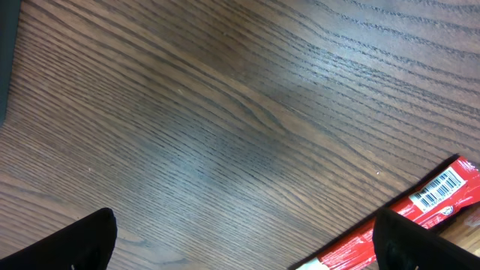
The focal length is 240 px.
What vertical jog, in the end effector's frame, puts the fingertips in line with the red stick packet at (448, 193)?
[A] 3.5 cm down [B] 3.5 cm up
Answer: A
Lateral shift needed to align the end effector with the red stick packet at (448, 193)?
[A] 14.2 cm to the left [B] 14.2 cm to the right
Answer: B
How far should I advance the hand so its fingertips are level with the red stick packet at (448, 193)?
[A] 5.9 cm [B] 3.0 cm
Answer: A
